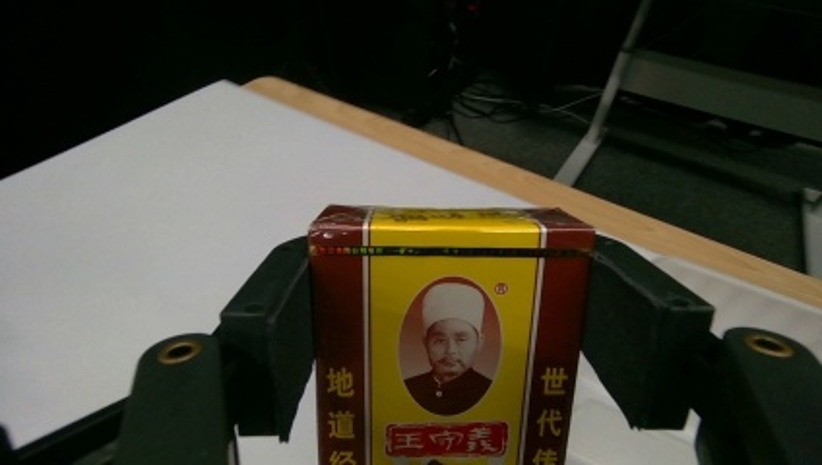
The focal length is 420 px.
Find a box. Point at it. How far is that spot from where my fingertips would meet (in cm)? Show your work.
Where the fingertips would meet: at (443, 256), depth ~ 11.2 cm
Box: at (448, 285), depth ~ 8.6 cm
Forward = object depth - fingertip depth = 8.6 - 11.2 = -2.6 cm
Right of the fingertips ~ -0.1 cm
Down from the fingertips ~ 0.4 cm
Total distance = sqrt(forward**2 + right**2 + down**2) = sqrt((-2.6)**2 + (-0.1)**2 + 0.4**2) = 2.6 cm
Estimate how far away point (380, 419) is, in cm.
9.2
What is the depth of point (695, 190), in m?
1.537
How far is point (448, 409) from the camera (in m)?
0.092
